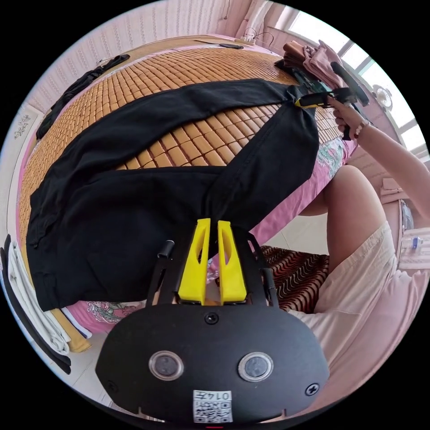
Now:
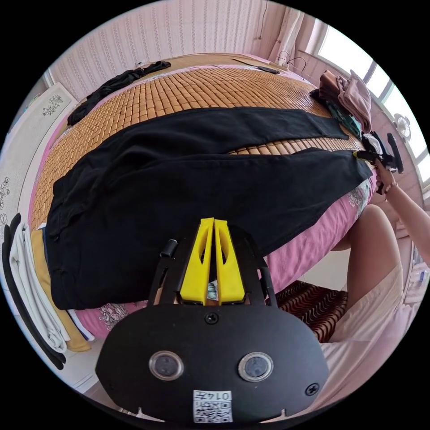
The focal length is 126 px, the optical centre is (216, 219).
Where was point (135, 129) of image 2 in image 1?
[89, 132]
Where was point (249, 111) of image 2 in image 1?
[197, 87]
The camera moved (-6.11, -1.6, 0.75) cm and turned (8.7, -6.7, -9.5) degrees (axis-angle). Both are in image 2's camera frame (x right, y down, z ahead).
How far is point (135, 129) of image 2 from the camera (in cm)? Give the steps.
Same point in image 1: (89, 132)
Lens distortion: too large to triangulate
Estimated depth: about 23.5 cm
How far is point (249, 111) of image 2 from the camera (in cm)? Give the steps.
Same point in image 1: (197, 87)
Lens distortion: too large to triangulate
Estimated depth: about 27.8 cm
